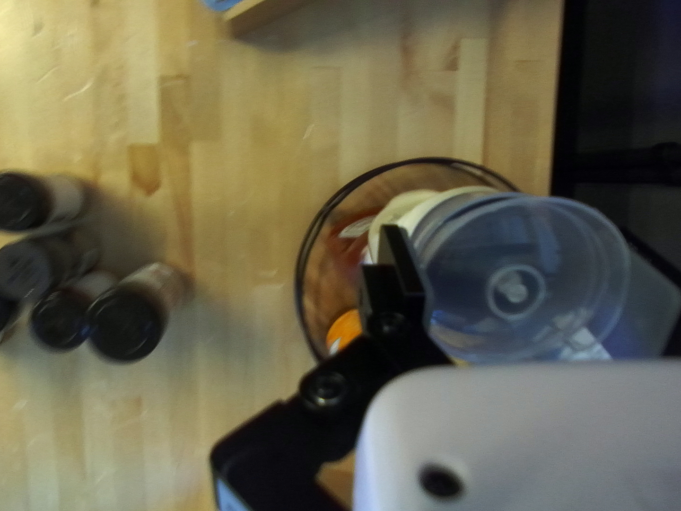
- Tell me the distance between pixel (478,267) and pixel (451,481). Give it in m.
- 0.091 metres
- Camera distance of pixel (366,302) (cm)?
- It's about 14.8 centimetres away.
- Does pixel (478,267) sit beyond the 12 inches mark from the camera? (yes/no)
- no
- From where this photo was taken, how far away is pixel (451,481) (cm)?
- Pixel (451,481) sits about 7.3 centimetres away.
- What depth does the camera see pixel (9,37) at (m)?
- About 0.414 metres from the camera.
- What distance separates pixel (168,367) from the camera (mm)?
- I'd say 479 millimetres.
